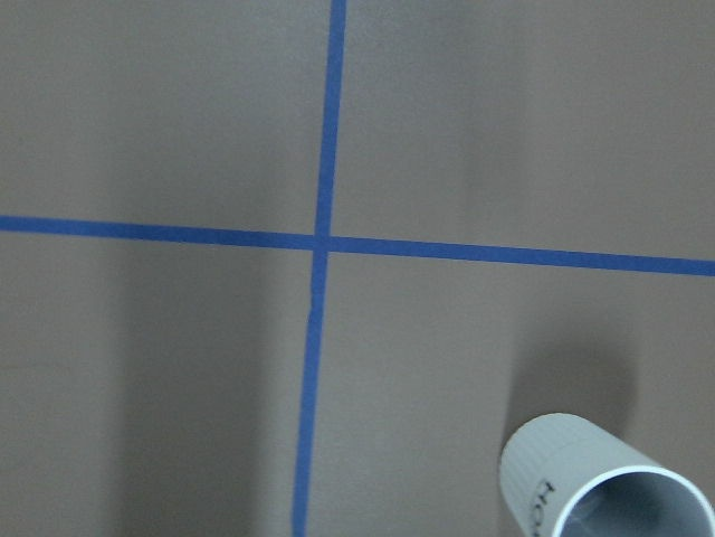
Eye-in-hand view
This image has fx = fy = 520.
> What distance is the spot at pixel <361, 45> from the camera at? [millimeters] Leave out the unit.
334
> What distance is the spot at pixel <184, 222> from the camera at? [millimeters] Leave out the unit.
335
> What distance is the spot at pixel <86, 435> from the camera at? [millimeters] Leave out the unit.
338
> What distance is the spot at pixel <654, 44> from the camera at? [millimeters] Leave out the unit.
337
